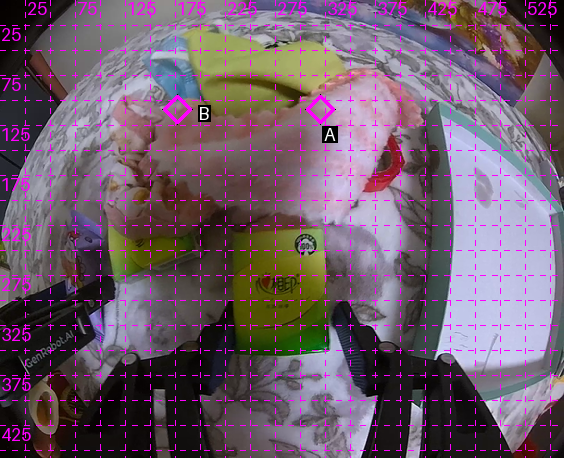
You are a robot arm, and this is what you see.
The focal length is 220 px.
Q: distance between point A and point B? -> Estimated: 7.7 centimetres.
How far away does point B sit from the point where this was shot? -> The depth is 8.8 centimetres.
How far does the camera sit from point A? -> Depth: 7.3 centimetres.
